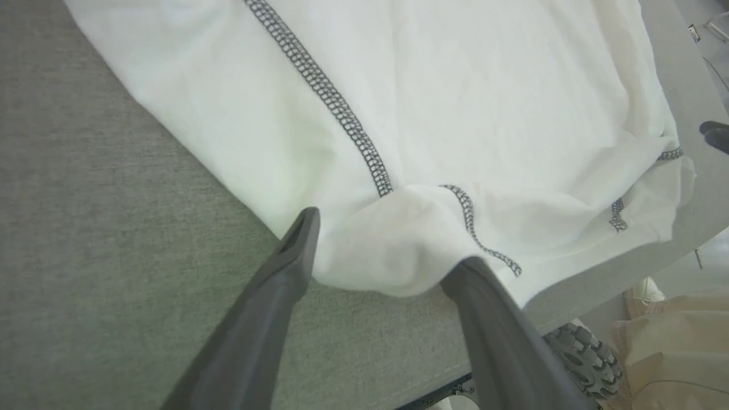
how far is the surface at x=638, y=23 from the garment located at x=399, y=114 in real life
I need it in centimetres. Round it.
25 centimetres
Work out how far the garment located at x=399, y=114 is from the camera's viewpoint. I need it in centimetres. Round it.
15 centimetres
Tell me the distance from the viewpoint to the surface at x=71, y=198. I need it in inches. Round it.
4 inches
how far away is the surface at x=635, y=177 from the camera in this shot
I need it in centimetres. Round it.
18 centimetres
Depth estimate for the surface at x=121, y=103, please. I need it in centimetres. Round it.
10 centimetres
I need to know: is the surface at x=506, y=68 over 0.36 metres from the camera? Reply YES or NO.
NO
